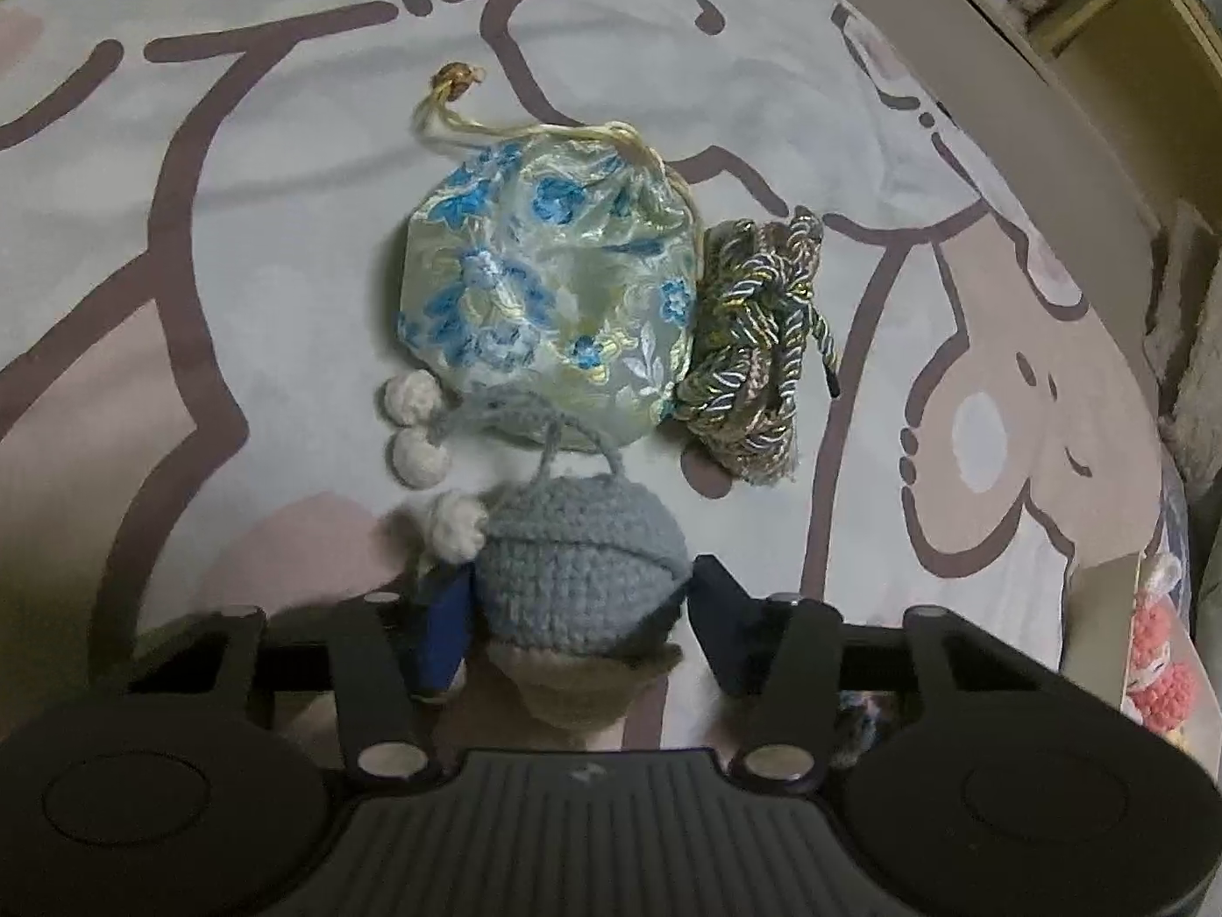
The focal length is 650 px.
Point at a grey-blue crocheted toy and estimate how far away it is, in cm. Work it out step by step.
Location: (579, 564)
Edges: (477, 595), (654, 495)
Size in the image = sqrt((654 - 477)**2 + (595 - 495)**2) = 203 px
True size ~ 4.1 cm
Depth = focal length * true size / size in the image = 650 * 4.1 / 203 = 13.1 cm
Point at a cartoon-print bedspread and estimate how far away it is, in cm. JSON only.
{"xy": [156, 175], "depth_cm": 13.4}
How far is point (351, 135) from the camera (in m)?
0.170
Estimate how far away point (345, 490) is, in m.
0.141
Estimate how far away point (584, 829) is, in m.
0.051
